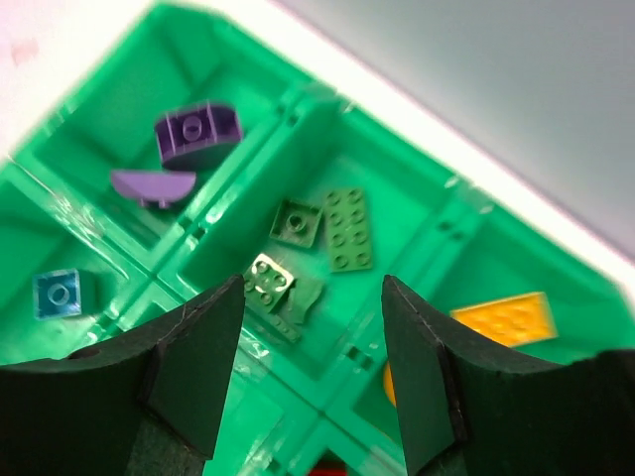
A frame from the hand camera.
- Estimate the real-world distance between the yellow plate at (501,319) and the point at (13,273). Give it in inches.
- 13.8 inches
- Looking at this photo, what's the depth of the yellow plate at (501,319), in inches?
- 10.6 inches
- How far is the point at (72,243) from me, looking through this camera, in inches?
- 11.9 inches
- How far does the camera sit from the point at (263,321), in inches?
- 11.1 inches
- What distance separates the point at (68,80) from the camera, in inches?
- 13.1 inches
